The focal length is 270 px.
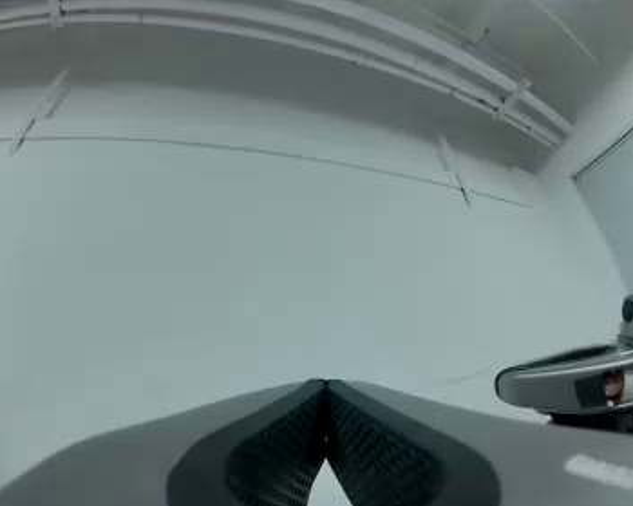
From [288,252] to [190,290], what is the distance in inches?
14.67

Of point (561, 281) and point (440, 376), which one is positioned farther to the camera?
point (561, 281)

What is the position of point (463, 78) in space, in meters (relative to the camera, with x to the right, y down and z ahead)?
(0.956, -1.141, 1.474)

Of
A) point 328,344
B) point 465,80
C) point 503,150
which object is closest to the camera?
point 328,344

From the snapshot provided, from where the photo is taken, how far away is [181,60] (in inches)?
54.55

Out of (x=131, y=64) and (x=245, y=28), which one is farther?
(x=131, y=64)

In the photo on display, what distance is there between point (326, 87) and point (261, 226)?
1231 mm

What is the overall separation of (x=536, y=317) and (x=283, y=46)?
8.238ft

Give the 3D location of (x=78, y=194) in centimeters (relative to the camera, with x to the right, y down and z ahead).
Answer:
(-90.4, -22.5, 83.6)

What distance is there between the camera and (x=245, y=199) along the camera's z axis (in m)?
1.059

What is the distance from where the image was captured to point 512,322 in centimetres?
123.2

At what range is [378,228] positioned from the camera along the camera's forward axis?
1.212 meters

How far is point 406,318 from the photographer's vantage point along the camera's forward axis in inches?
41.04

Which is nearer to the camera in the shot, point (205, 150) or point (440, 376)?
point (440, 376)

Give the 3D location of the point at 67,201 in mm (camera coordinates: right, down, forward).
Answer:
(-934, -196, 811)

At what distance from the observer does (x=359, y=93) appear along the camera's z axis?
176.6 centimetres

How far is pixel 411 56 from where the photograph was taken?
4.356 feet

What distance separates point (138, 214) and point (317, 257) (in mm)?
688

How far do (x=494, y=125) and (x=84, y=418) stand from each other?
11.947 feet

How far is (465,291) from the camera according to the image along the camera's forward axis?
3.982 ft

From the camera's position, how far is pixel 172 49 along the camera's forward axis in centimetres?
141.2

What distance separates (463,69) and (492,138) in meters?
1.080

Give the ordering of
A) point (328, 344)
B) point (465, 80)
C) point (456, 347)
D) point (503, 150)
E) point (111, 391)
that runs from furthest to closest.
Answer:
point (503, 150)
point (465, 80)
point (456, 347)
point (328, 344)
point (111, 391)
